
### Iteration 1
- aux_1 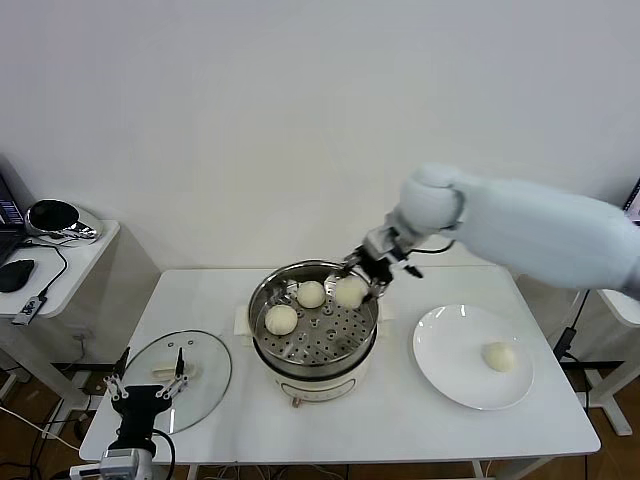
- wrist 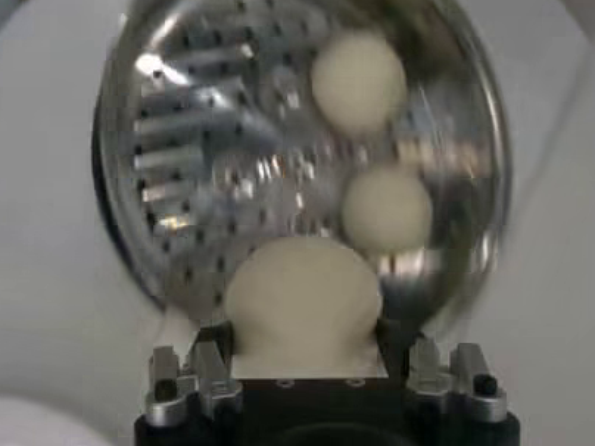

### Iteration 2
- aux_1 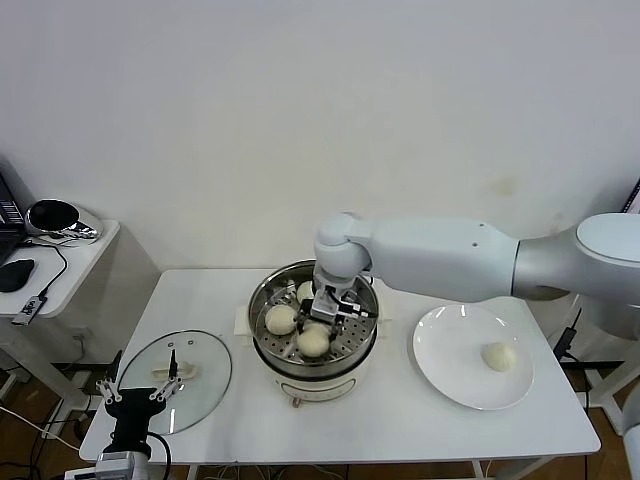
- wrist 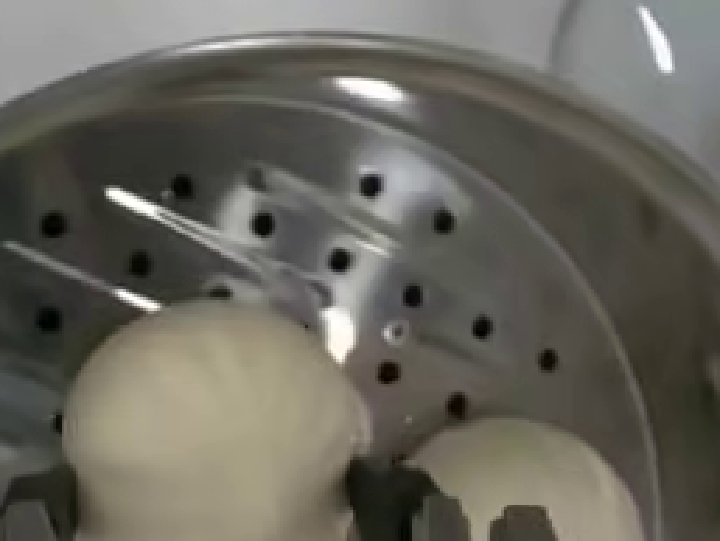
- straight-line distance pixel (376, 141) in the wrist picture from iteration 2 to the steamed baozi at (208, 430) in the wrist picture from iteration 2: 9.7 cm
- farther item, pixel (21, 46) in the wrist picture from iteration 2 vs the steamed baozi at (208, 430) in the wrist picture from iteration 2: pixel (21, 46) in the wrist picture from iteration 2
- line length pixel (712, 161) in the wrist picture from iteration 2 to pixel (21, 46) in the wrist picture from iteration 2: 33.9 cm
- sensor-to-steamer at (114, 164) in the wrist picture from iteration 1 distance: 30.2 cm
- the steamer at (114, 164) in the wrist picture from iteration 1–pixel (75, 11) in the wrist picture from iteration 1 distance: 24.6 cm
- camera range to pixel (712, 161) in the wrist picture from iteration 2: 49.6 cm
